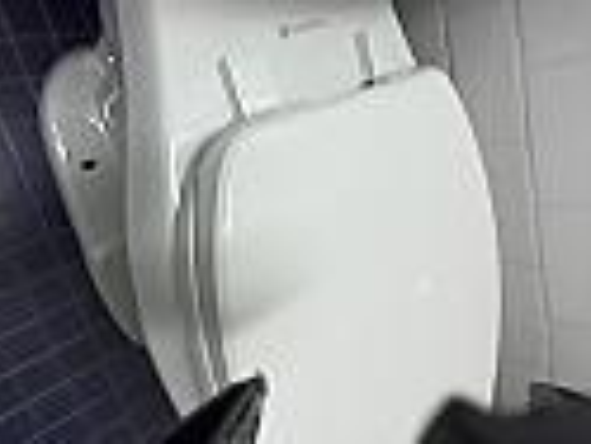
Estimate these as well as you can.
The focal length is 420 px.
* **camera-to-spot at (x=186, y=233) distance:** 26.9 centimeters
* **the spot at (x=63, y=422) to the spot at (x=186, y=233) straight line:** 50.3 centimeters
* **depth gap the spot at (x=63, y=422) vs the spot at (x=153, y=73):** 34.1 centimeters
